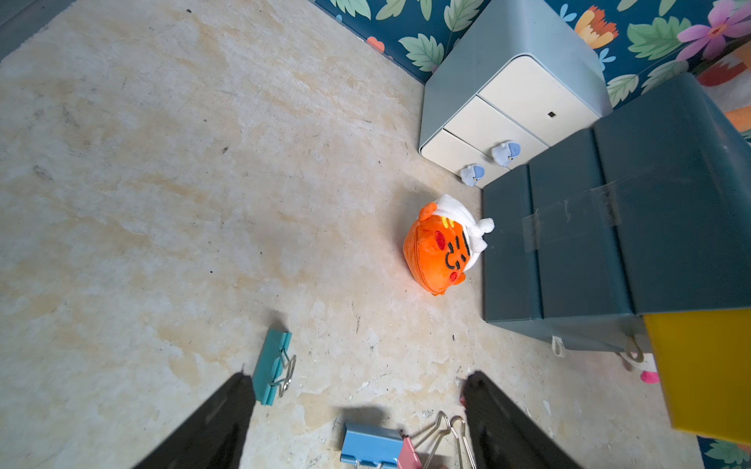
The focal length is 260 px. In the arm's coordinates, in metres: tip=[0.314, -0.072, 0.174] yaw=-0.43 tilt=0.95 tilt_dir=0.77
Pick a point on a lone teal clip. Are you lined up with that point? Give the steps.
Lone teal clip: at (271, 367)
Where the gripper would land if it went straight down: (284, 367)
Gap right in the picture: about -0.010 m
Gap up in the picture: about 0.000 m
Picture right, in the arm's axes = (cos(yaw), sin(yaw)) = (cos(-0.43), sin(-0.43)) = (0.909, -0.417)
Picture up, in the arm's axes = (-sin(yaw), cos(yaw)) = (0.417, 0.909)
Move = gap right * picture right + gap up * picture up = -0.010 * (0.909, -0.417) + 0.000 * (0.417, 0.909) = (-0.009, 0.004) m
Target = tip + move = (0.314, -0.072) + (-0.009, 0.004) = (0.305, -0.068) m
Distance to move = sqrt((-0.009)^2 + 0.004^2) = 0.010 m
Lined up (within 0.02 m)? 0.010 < 0.02, so yes
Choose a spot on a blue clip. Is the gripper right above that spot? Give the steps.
Blue clip: at (371, 445)
Where the gripper would land if it went straight down: (284, 367)
Gap right in the picture: about 0.079 m
Gap up in the picture: about -0.059 m
Picture right, in the arm's axes = (cos(yaw), sin(yaw)) = (cos(-0.43), sin(-0.43)) = (0.909, -0.417)
Picture up, in the arm's axes = (-sin(yaw), cos(yaw)) = (0.417, 0.909)
Move = gap right * picture right + gap up * picture up = 0.079 * (0.909, -0.417) + (-0.059) * (0.417, 0.909) = (0.047, -0.087) m
Target = tip + move = (0.314, -0.072) + (0.047, -0.087) = (0.361, -0.159) m
Distance to move = sqrt(0.047^2 + (-0.087)^2) = 0.099 m
Lined up (within 0.02 m)? 0.099 >= 0.02, so no
